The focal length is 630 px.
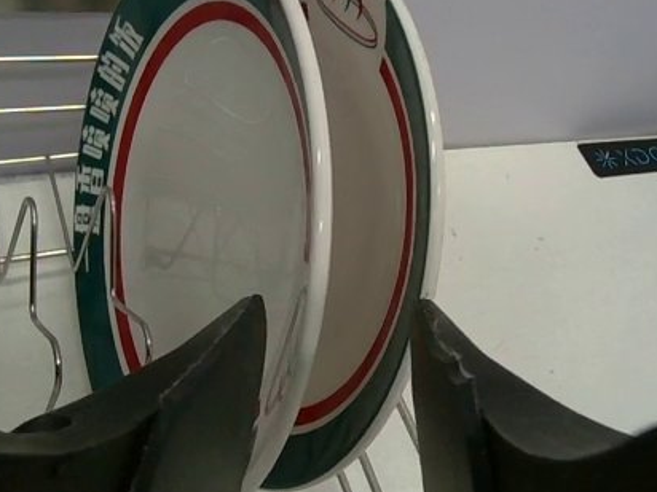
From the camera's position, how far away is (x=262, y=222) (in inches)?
7.52

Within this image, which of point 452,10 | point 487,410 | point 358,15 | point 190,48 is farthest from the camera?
point 452,10

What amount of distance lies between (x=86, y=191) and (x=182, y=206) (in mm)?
72

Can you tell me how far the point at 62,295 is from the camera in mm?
307

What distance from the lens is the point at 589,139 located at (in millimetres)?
488

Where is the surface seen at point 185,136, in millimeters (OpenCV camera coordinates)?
(-50, -39, 224)

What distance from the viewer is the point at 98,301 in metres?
0.273

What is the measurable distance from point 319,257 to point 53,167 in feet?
0.845

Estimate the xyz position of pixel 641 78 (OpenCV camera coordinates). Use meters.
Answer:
(0.231, -0.124, 0.446)

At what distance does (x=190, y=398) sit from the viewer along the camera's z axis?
0.088 metres

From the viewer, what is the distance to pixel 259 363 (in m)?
0.144

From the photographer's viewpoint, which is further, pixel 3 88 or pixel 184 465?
pixel 3 88

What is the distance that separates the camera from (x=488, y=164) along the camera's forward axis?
435mm

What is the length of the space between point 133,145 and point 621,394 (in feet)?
0.968

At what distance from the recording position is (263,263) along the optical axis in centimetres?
19.0

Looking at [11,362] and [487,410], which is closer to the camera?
[487,410]

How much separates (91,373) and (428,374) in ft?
0.664

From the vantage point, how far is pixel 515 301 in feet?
1.223

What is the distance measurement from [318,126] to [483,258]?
27.0cm

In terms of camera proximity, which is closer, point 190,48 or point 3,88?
point 190,48

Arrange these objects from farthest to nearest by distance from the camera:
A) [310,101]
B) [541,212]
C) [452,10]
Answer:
[541,212] → [452,10] → [310,101]

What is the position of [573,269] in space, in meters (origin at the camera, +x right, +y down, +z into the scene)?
(0.159, 0.016, 0.398)

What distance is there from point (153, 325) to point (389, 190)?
0.120m
